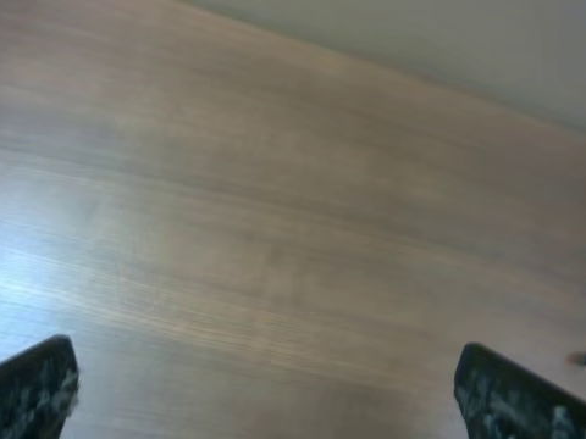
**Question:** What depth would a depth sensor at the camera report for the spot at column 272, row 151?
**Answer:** approx. 427 mm

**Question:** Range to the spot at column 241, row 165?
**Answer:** approx. 411 mm

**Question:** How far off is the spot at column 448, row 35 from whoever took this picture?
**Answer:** approx. 490 mm

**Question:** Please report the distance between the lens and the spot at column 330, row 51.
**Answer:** approx. 514 mm

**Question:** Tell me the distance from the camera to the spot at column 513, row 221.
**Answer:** approx. 470 mm

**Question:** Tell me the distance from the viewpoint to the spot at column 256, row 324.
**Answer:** approx. 347 mm

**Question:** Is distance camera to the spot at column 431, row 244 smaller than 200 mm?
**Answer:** no

